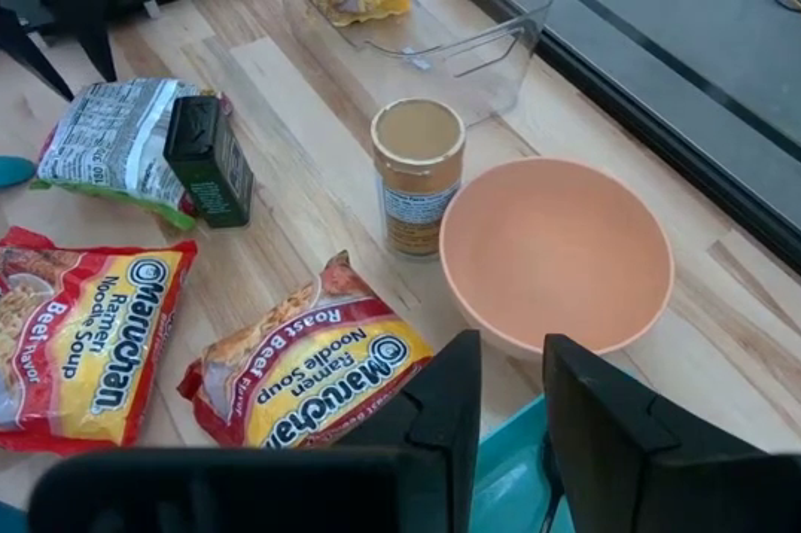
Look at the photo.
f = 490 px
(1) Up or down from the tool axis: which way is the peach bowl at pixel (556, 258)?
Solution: down
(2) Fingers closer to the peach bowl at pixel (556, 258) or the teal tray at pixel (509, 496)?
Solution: the teal tray
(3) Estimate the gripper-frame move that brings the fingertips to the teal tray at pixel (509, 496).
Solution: 0.014 m to the right / 0.174 m down / 0.128 m forward
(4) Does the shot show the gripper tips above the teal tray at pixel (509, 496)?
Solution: yes
